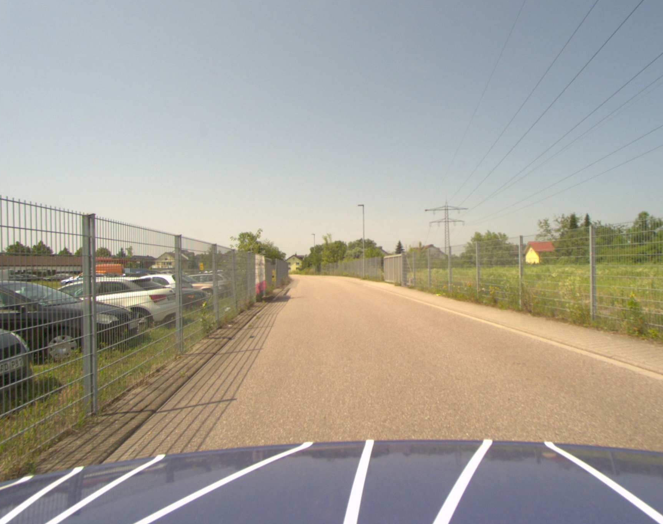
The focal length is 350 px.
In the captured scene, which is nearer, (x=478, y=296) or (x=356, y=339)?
(x=356, y=339)

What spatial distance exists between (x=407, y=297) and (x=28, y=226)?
13.8 m

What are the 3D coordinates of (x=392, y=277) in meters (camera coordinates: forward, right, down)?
(25.37, 4.64, 1.18)

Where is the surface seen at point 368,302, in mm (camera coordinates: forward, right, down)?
(14533, 1624, 1694)

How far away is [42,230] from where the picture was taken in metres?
3.34

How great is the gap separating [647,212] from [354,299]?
55917 millimetres

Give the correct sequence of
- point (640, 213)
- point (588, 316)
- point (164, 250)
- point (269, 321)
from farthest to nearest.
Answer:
point (640, 213) → point (269, 321) → point (588, 316) → point (164, 250)

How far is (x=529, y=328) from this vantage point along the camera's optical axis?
739 cm

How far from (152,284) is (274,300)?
12068 mm

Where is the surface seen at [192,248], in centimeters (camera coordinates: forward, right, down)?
(710, -264, -26)

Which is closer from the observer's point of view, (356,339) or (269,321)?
(356,339)

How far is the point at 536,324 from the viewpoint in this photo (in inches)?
309

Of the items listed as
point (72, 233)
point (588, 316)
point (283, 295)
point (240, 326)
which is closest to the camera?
point (72, 233)

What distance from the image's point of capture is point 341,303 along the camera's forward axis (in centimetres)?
1472

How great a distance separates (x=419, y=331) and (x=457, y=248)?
248 inches

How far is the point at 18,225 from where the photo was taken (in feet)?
9.95

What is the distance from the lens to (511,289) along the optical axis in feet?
30.8

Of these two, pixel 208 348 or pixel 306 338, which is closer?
pixel 208 348

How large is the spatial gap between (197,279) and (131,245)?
271 cm

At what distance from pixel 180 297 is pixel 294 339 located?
2620 millimetres

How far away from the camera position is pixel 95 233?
4066mm

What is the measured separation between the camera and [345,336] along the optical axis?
8.00m

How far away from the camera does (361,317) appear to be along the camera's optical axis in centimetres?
1038
